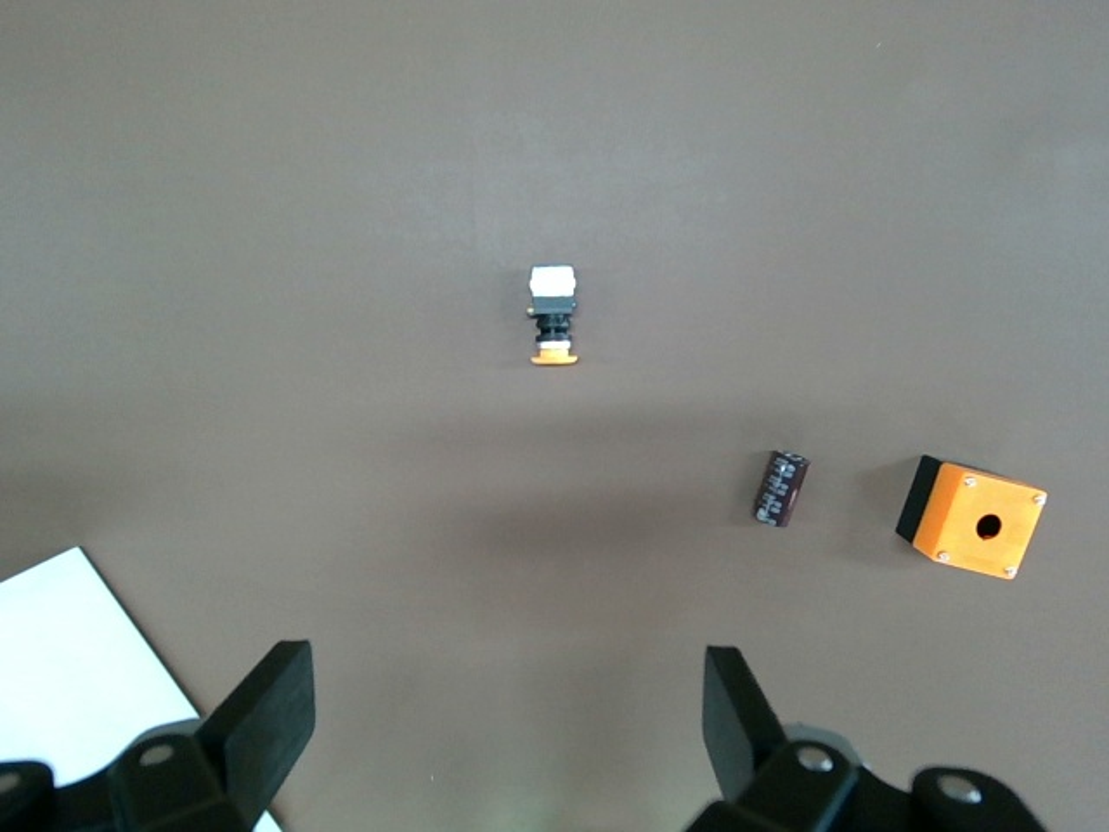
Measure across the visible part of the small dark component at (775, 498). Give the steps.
Actual span ≈ 6.6 cm
Edges: (766, 524), (792, 453)
Span in the image = √((792 - 766)² + (524 - 453)²) = 76 px
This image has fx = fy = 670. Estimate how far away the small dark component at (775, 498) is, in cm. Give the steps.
Depth = focal length × actual span / span in the image = 670 × 6.6 / 76 = 58.2 cm
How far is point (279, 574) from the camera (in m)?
0.619
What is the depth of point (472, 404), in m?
0.587
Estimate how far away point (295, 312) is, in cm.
57.3
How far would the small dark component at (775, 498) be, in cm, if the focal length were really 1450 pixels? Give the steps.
Depth = focal length × actual span / span in the image = 1450 × 6.6 / 76 = 125.9 cm
